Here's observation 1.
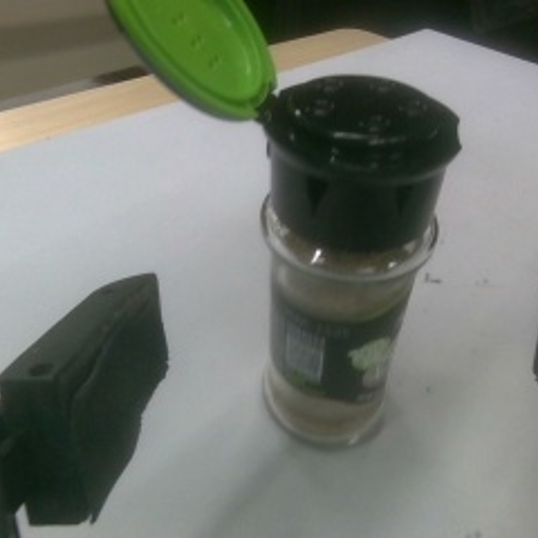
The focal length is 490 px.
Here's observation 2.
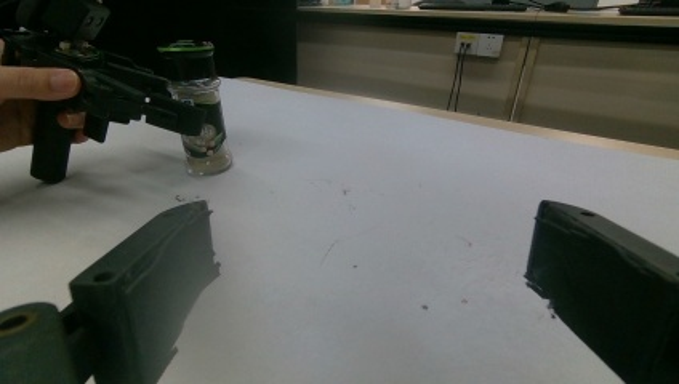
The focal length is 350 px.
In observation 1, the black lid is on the right.
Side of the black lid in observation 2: left.
